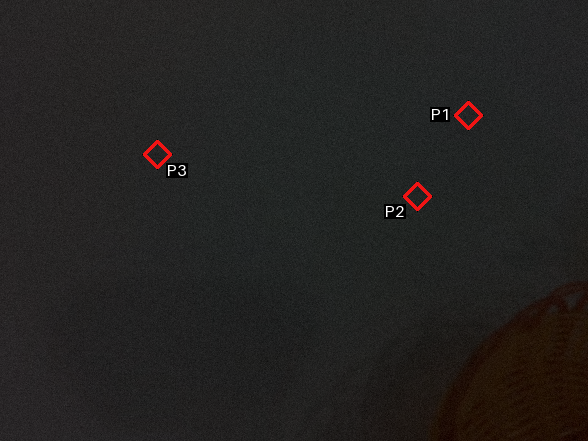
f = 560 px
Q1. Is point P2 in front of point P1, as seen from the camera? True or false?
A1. true

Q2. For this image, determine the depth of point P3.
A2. That's 28.0 cm.

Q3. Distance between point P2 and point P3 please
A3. They're about 15.6 cm apart.

